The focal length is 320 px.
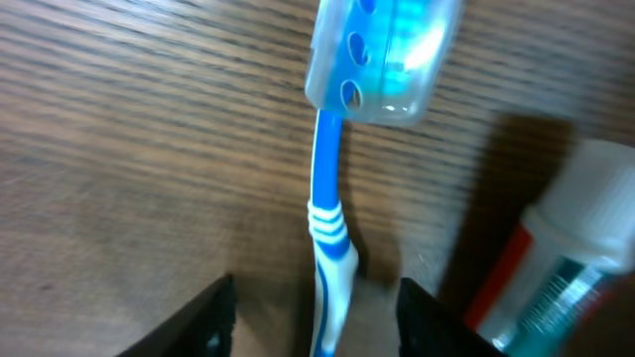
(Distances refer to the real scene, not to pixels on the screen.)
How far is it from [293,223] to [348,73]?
44 millimetres

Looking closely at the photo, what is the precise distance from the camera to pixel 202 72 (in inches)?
2.82

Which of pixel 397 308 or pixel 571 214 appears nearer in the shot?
pixel 571 214

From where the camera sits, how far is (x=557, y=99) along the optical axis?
7.6cm

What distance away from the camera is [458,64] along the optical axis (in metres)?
0.072

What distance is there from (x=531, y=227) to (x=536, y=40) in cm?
4.2

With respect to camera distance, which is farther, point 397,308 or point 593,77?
point 397,308

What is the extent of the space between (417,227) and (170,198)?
0.224 feet

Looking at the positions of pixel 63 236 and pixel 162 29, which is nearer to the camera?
pixel 162 29

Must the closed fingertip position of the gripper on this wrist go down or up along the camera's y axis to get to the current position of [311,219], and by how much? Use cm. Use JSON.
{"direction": "up", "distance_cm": 2.3}

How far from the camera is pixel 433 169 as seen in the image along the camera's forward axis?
0.083 m

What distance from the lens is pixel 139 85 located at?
0.238ft

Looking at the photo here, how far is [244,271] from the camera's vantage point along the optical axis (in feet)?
0.318

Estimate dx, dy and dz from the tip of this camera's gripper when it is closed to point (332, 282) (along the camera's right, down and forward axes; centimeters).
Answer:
(0.5, -0.5, -0.4)

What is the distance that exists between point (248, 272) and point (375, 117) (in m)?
0.059

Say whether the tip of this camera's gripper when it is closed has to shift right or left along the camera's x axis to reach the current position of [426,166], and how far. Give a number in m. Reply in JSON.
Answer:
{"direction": "right", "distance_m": 0.029}

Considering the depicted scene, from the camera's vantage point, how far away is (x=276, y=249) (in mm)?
94

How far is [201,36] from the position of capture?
0.068 meters

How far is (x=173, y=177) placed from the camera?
0.083 m

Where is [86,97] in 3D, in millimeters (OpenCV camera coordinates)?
(-54, -19, 74)

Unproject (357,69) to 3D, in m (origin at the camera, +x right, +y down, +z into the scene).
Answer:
(0.008, -0.022, 0.065)

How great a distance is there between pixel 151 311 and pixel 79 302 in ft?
0.073

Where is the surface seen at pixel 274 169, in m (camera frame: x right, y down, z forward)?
(-0.011, -0.003, 0.082)

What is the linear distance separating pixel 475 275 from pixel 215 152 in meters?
0.084

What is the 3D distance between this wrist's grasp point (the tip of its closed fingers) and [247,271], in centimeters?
2.1
